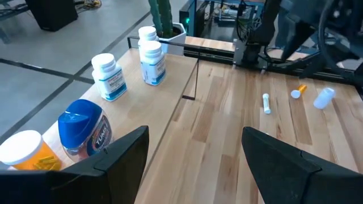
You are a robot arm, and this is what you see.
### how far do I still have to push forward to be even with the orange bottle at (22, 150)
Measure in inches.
It's 3.5 inches.

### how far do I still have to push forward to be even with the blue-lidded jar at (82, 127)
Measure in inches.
It's 4.1 inches.

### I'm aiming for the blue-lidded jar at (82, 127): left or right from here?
Left!

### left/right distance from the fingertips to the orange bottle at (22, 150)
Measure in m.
Should be 0.203 meters left.

